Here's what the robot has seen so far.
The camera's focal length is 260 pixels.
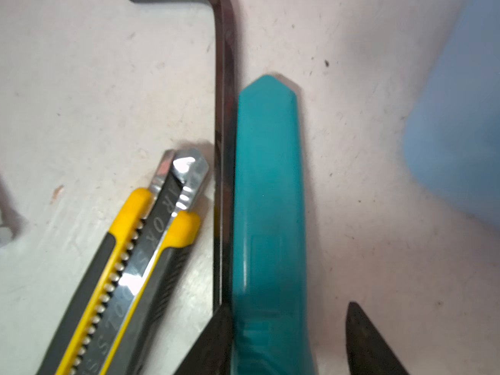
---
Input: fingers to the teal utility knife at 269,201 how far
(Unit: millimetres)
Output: 40 millimeters.
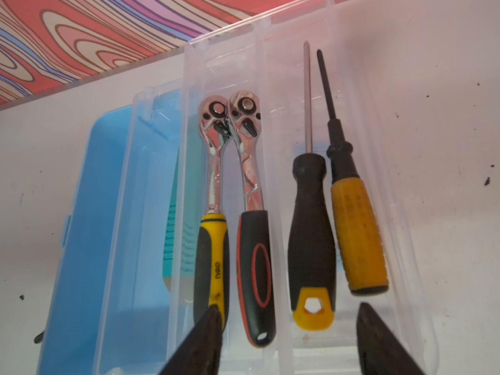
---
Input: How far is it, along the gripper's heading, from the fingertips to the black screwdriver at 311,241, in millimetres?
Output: 40 millimeters.
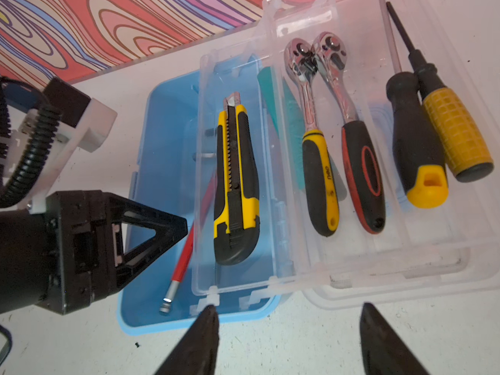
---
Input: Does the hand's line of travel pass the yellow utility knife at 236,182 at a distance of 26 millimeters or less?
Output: No.
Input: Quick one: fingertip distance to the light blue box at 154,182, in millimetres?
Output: 260 millimeters.
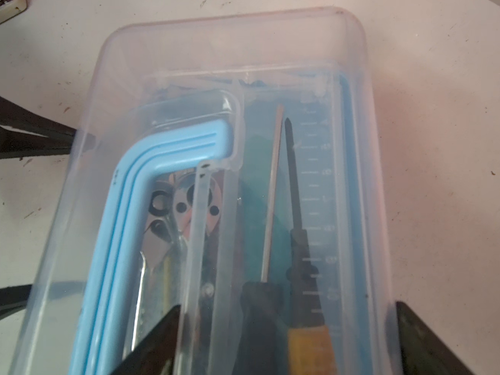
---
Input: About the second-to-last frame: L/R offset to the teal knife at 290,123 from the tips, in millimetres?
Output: Right 6 millimeters.
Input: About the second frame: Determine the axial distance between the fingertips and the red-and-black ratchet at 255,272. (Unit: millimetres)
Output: 41 millimeters.
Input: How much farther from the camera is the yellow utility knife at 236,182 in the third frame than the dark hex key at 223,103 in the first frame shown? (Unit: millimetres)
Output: 119 millimeters.
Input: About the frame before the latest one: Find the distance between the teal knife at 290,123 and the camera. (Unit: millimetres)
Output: 190 millimeters.
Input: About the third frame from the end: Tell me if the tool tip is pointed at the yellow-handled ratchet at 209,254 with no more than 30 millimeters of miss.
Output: No.
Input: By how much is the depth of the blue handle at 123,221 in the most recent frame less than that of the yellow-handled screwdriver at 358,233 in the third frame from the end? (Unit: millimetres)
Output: 21 millimeters.
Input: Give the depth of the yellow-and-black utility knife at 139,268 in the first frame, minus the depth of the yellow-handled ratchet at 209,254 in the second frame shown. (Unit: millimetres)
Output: -53 millimeters.
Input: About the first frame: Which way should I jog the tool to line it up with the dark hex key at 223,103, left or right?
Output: Left.
